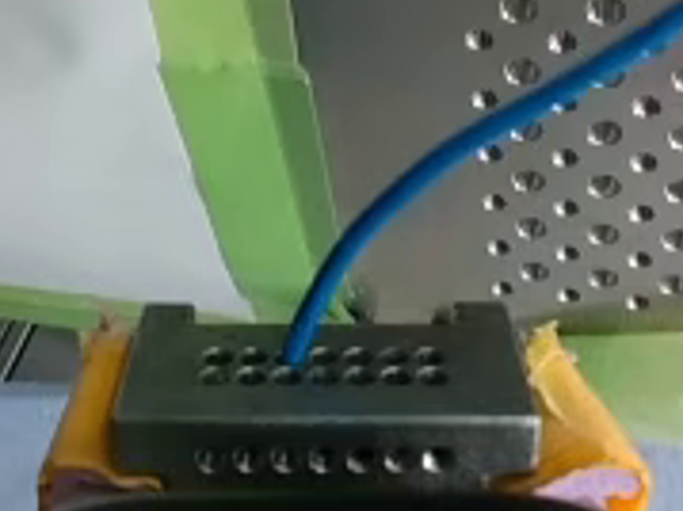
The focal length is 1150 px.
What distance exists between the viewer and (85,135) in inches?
14.00

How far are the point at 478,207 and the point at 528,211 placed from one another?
0.01 metres

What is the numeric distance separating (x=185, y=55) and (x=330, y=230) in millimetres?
78

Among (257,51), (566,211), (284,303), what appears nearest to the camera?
(257,51)

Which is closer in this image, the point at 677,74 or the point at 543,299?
the point at 677,74

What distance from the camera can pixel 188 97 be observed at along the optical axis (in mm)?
329

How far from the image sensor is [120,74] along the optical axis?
0.33 metres

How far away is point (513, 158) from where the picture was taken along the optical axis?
0.32 meters

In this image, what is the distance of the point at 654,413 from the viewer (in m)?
0.37

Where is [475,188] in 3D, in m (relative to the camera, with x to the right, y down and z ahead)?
(0.038, -0.019, 0.330)

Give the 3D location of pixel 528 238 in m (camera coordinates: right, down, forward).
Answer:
(0.055, -0.005, 0.341)

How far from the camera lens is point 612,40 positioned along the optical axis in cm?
27.7

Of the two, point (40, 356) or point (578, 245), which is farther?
point (40, 356)

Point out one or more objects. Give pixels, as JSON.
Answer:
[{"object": "blue cable", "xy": [562, 85]}]

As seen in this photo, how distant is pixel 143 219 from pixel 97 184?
2.0 cm

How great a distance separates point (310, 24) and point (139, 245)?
0.13 metres

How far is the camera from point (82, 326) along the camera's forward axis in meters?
0.45

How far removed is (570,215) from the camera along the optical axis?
0.33 meters
